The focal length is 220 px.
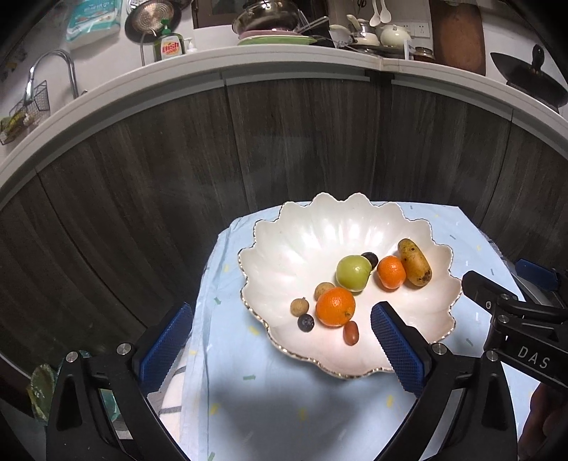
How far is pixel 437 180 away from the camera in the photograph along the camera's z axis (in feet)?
1.498

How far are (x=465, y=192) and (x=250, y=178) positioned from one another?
52.9 cm

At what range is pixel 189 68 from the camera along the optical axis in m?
0.248

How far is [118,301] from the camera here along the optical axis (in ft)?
1.388

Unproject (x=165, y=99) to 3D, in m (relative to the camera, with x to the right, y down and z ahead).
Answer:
(-0.196, -0.238, 0.273)

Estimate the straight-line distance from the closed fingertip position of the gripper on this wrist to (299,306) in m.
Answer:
0.129

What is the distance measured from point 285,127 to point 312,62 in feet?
0.544

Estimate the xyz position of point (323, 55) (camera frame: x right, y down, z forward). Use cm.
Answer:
(8.8, -39.3, 33.4)

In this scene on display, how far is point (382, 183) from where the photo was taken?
0.645 meters

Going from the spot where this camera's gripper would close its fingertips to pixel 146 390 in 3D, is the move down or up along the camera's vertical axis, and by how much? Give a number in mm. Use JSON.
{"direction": "down", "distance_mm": 20}

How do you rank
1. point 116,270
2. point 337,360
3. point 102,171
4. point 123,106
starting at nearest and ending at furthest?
point 337,360 < point 123,106 < point 102,171 < point 116,270

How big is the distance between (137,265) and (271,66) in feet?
1.659

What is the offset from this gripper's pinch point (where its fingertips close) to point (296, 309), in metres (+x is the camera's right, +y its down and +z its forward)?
(0.018, 0.046, 0.119)

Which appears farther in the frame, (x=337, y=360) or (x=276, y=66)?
(x=276, y=66)

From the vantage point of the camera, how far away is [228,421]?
0.554 ft

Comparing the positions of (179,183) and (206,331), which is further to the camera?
(179,183)

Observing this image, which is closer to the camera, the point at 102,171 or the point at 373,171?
the point at 102,171

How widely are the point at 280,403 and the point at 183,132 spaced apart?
1.399 ft

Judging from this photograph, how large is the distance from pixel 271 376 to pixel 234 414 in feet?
0.205

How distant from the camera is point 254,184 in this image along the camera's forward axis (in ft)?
1.522

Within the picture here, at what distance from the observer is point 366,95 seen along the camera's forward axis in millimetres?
467

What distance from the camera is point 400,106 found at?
0.447 metres

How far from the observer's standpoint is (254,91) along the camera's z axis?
34.3 cm

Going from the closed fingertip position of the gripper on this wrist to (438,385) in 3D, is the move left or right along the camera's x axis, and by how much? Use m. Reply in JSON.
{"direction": "right", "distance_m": 0.051}

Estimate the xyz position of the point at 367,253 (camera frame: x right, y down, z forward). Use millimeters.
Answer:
(123, 18, 298)

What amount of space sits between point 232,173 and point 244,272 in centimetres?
25.4

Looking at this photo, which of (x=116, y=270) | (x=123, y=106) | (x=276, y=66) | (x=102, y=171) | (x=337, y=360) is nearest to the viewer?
(x=337, y=360)
